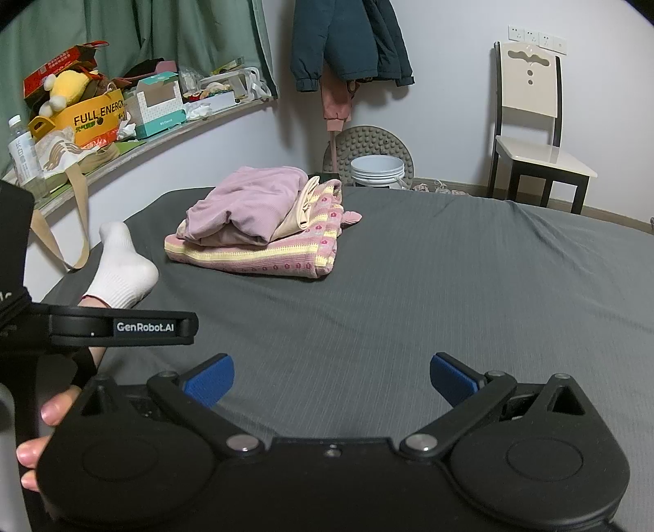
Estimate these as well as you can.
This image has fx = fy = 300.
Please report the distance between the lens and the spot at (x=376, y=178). 110.6 centimetres
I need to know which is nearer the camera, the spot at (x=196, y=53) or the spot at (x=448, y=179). the spot at (x=196, y=53)
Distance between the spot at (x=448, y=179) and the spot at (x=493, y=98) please 48.6 centimetres
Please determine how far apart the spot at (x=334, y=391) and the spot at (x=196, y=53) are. 128.1 centimetres
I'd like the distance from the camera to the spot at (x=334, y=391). 22.6 centimetres
